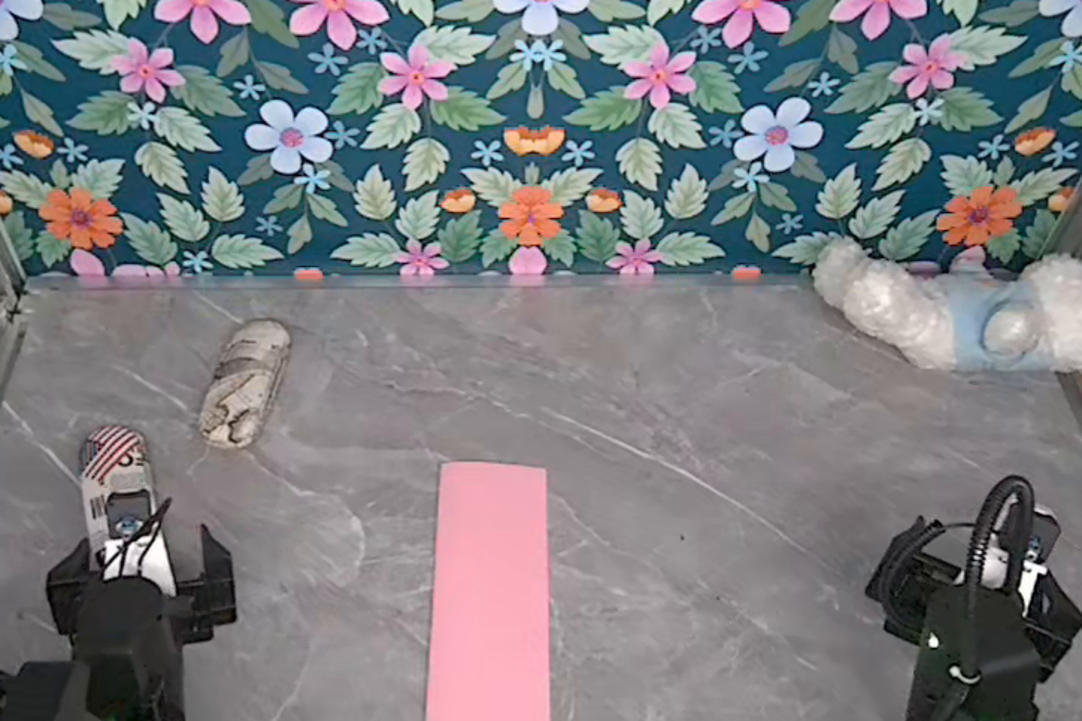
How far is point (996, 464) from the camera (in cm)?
108.5
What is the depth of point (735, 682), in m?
0.935
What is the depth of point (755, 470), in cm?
107.7
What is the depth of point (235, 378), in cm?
109.3
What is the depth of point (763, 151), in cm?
113.7
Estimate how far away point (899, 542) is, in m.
0.797
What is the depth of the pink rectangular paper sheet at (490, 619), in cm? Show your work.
Edge pixels: (430, 619), (551, 619)
Real size ≈ 10.8 cm
Size in the image = 551 - 430 = 121 px
Focal length ≈ 1090 px
Distance = focal length * real size / size in the image = 1090 * 10.8 / 121 = 97.3 cm
